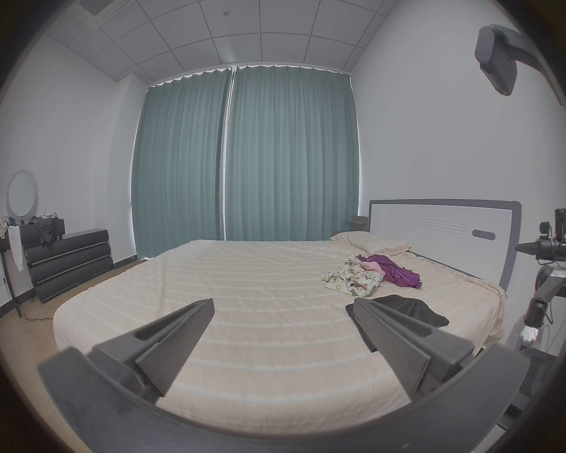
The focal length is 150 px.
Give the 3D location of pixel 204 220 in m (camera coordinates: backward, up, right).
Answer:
(-1.840, 0.082, -1.019)

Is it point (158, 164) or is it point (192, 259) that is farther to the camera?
point (158, 164)

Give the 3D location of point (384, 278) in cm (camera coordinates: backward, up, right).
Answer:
(-68.1, -26.8, 52.4)

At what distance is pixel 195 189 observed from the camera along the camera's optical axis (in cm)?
177.9

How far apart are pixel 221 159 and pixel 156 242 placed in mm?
1511

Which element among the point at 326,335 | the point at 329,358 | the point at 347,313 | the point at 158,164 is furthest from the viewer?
the point at 158,164

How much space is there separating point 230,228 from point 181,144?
53.48 inches

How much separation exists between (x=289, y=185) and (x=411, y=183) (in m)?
1.304

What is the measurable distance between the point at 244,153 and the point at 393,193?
5.682 feet

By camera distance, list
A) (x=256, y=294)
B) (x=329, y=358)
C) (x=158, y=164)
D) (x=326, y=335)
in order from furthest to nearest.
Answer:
(x=158, y=164) > (x=256, y=294) > (x=326, y=335) > (x=329, y=358)

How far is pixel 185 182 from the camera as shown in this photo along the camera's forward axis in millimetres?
1756

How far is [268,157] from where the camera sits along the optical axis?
1797 millimetres

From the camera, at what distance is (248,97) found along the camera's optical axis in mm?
1662

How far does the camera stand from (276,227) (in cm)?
192.3

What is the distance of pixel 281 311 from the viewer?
0.499m

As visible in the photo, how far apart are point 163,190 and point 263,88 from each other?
1.986m

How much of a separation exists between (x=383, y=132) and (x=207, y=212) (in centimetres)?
226.8

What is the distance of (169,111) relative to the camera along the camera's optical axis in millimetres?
1583

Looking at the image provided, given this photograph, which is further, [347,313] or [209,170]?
[209,170]

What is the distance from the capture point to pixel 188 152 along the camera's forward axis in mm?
1704

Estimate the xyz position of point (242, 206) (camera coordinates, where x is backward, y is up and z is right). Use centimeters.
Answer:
(-185.9, 25.1, -50.5)

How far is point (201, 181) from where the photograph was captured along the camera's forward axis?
5.803ft

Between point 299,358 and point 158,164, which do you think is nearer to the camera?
point 299,358
